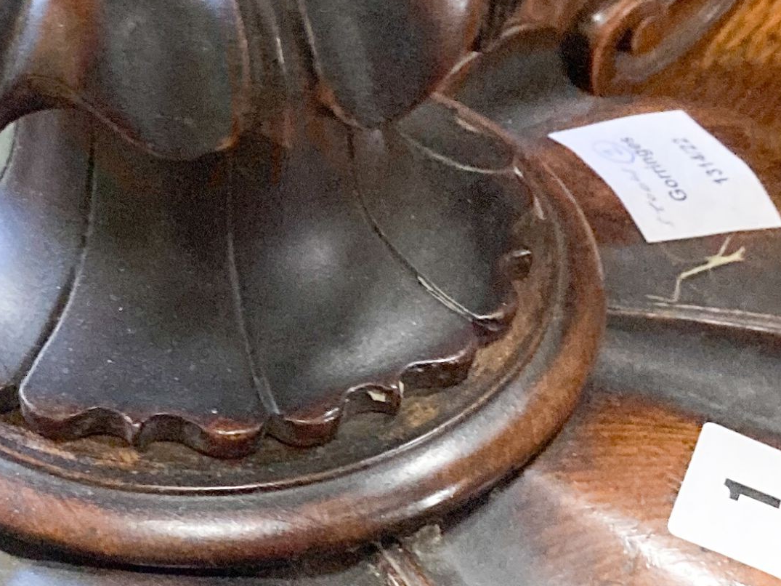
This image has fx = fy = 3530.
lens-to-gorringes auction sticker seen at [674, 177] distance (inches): 36.0
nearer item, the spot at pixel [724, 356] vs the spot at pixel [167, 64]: spot at pixel [167, 64]
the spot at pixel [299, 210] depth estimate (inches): 30.8
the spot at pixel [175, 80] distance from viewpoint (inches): 28.1
